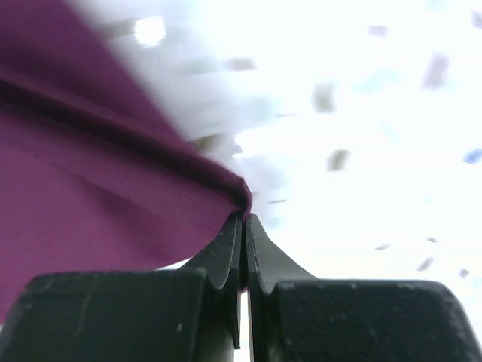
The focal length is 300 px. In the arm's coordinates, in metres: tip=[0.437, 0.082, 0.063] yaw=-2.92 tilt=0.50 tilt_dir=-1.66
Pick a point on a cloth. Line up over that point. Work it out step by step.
Cloth: at (106, 191)
Where the gripper would land: (235, 194)
Offset right in the picture: about -0.076 m
Offset up in the picture: about 0.003 m
Picture right, in the arm's axes = (cos(yaw), sin(yaw)) = (cos(-2.92), sin(-2.92)) = (-0.976, -0.220)
Picture up, in the arm's axes = (-sin(yaw), cos(yaw)) = (0.220, -0.976)
Move = offset right * picture right + offset up * picture up = -0.076 * (-0.976, -0.220) + 0.003 * (0.220, -0.976) = (0.075, 0.014) m
Goal = tip + move = (0.437, 0.082) + (0.075, 0.014) = (0.512, 0.096) m
Distance to move = sqrt(0.075^2 + 0.014^2) = 0.076 m
Already lined up (within 0.02 m)? 0.076 >= 0.02, so no
